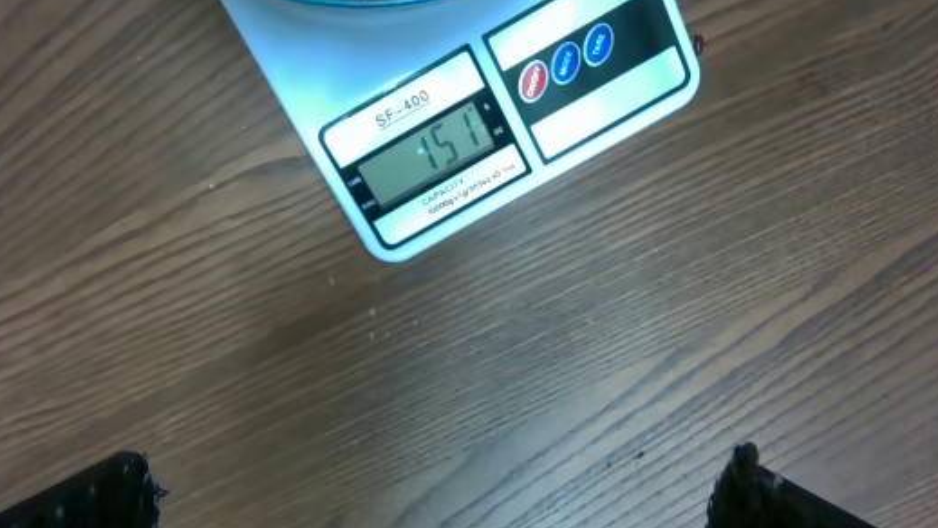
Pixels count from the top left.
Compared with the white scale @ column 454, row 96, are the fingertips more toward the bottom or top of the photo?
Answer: Bottom
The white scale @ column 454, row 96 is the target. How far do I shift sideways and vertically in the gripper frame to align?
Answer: 0.2 inches right; 1.4 inches up
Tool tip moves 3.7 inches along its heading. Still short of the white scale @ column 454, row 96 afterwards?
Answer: Yes
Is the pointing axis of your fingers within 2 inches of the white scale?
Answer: Yes
